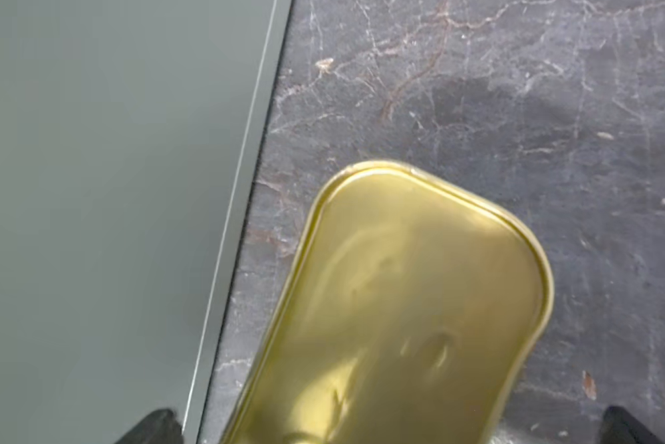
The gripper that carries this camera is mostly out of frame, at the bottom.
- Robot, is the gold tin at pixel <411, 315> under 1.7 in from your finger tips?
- Yes.
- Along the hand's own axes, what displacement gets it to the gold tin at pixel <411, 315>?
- 0.2 in to the right, 0.8 in up, 0.5 in forward.
